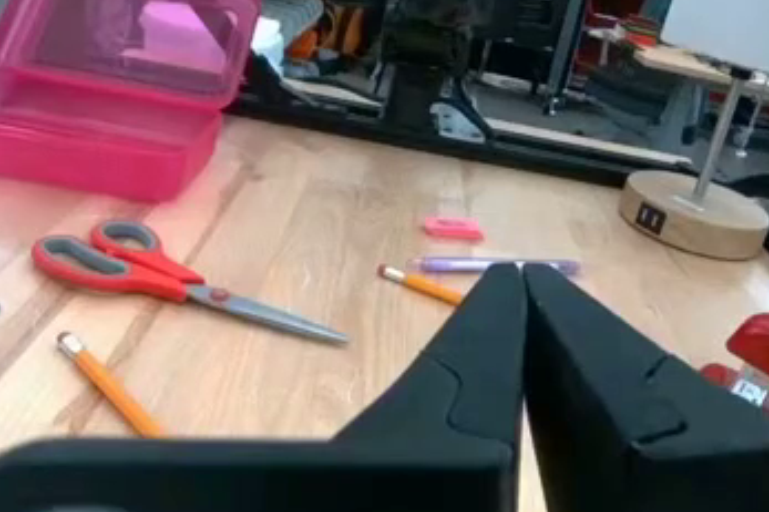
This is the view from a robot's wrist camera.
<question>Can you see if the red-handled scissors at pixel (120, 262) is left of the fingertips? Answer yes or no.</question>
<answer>Yes</answer>
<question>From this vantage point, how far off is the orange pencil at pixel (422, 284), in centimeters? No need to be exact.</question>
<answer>Approx. 48 centimeters</answer>
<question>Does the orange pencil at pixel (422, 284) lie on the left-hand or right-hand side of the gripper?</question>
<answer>Left</answer>
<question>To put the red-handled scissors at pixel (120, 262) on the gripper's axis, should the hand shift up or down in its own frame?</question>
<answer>Down</answer>
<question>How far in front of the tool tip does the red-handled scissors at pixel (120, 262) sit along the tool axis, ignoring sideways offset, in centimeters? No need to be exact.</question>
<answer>Approx. 28 centimeters</answer>
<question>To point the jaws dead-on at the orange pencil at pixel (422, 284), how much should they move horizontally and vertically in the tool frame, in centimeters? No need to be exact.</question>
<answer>Left: 3 centimeters / down: 19 centimeters</answer>
